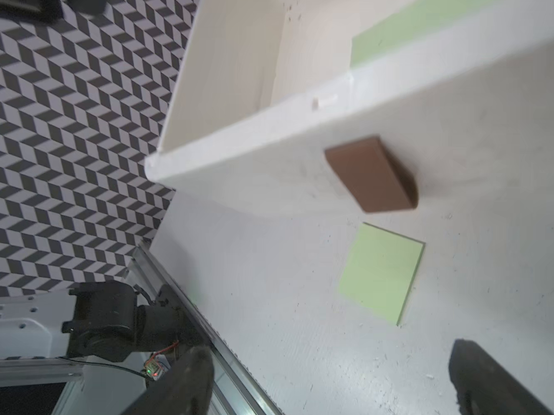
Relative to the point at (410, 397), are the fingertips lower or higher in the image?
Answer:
higher
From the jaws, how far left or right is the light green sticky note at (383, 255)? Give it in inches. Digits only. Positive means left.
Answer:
-2.9
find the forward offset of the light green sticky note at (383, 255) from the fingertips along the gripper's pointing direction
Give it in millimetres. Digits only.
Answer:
167
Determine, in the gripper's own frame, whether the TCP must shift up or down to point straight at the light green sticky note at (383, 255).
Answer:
down
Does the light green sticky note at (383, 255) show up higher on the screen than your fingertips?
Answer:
yes
